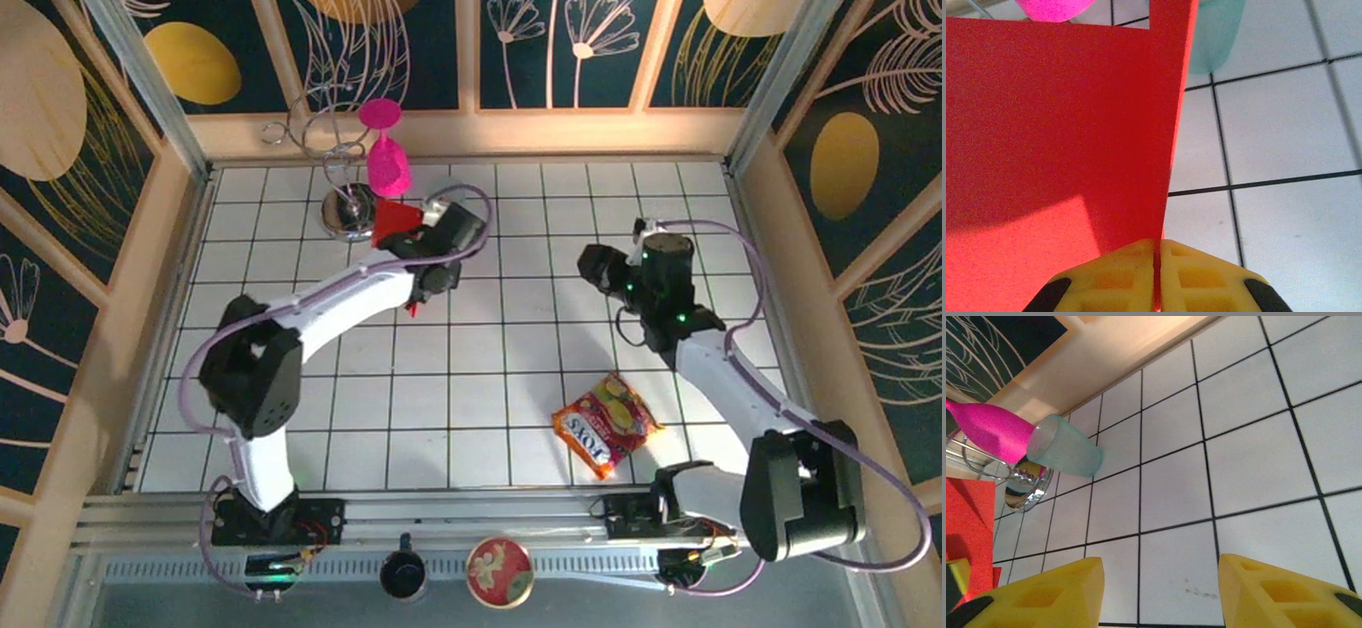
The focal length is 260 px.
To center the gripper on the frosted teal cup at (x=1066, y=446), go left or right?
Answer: Left.
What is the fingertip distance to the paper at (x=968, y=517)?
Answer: 10.9 inches.
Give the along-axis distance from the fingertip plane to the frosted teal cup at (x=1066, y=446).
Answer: 10.7 inches.
